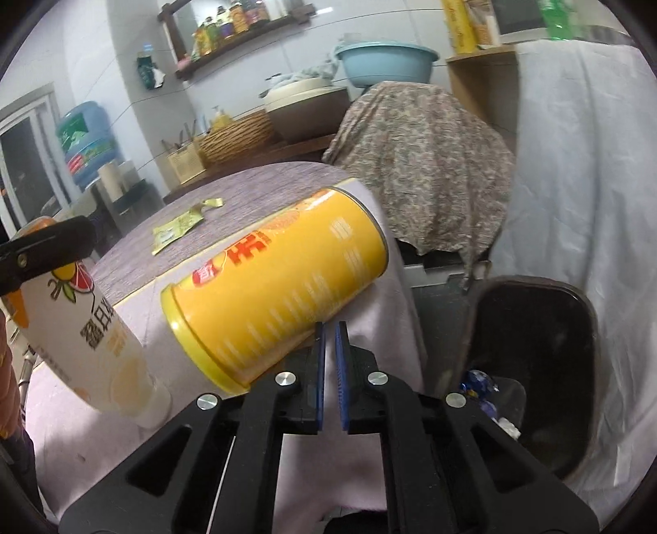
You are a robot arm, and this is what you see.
- Check whether the distance from the camera to the table at [383, 356] exceeds 200 millimetres. (Y/N)
- N.
- Check whether the distance from the camera to the dark trash bin at [534, 349] exceeds 800 millimetres. (Y/N)
- N.
- Check whether the distance from the camera to the yellow can at [279, 287] exceeds 230 millimetres. (Y/N)
- N.
- Check whether the distance from the camera to point [272, 362] exceeds 80 millimetres. (Y/N)
- Y.
- Check whether the distance from the camera to point [530, 290] exceeds 500 millimetres. (Y/N)
- N.
- Check whether the distance from the camera to point [472, 114] exceeds 400 millimetres. (Y/N)
- Y.
- Check whether point [538, 269] lies at a greater depth than point [483, 82]. (Y/N)
- N.
- distance from camera to point [191, 70]?
- 854 millimetres.
